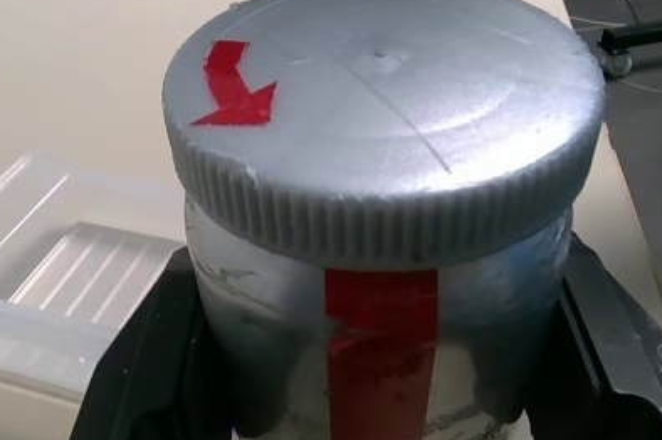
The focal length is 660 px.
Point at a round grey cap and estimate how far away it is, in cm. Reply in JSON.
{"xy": [397, 123], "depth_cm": 7.4}
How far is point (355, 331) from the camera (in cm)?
7.8
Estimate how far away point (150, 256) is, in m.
0.311
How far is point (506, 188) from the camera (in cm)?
6.8
